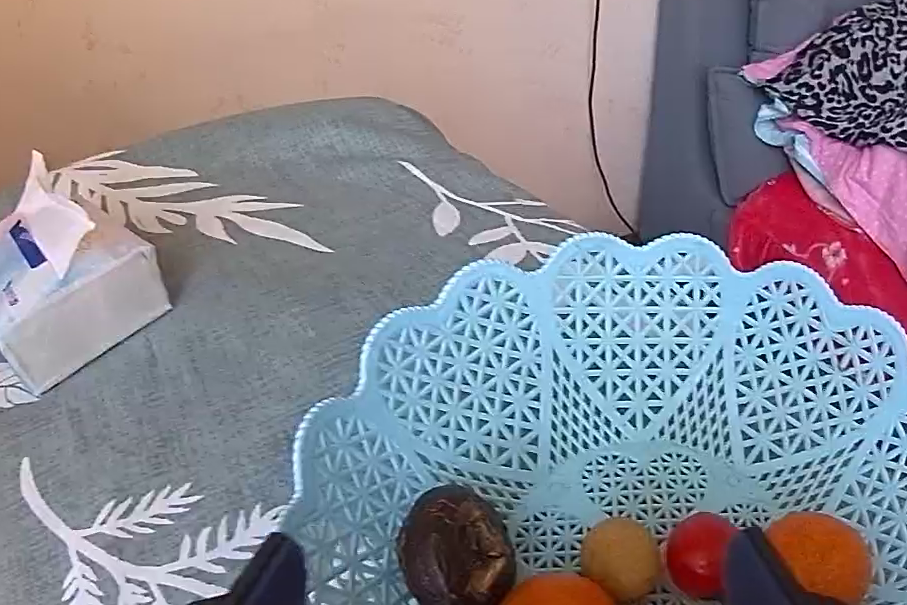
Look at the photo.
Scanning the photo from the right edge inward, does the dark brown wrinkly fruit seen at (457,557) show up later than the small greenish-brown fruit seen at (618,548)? yes
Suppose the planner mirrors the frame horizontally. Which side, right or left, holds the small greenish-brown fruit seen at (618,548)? left
